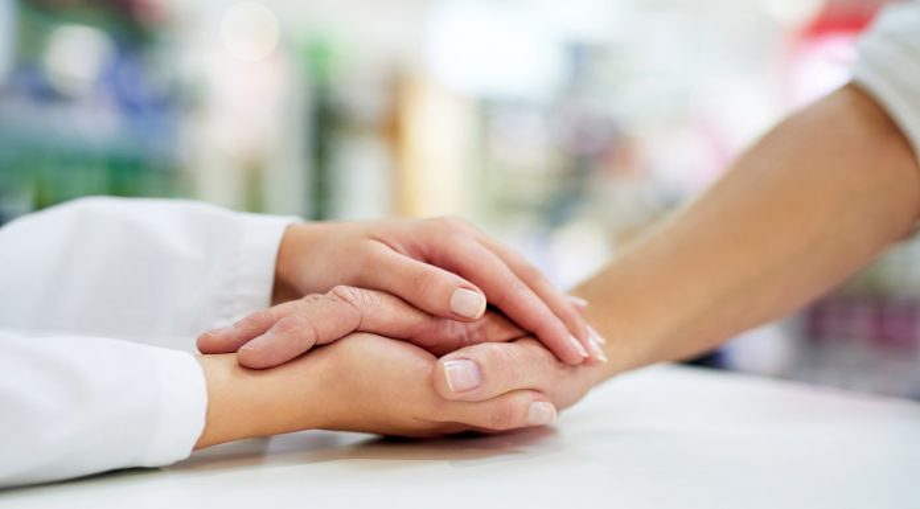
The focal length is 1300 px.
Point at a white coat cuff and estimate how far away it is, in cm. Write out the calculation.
Location: (176, 406)
Endpoints: (169, 463), (181, 352)
Size in the image = √((181 - 169)² + (463 - 352)²) = 112 px
Actual size ≈ 5.6 cm
Depth = focal length · actual size / size in the image = 1300 · 5.6 / 112 = 65.0 cm
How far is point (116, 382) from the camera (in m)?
0.63
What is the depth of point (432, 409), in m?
0.72
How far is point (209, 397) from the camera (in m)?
0.67
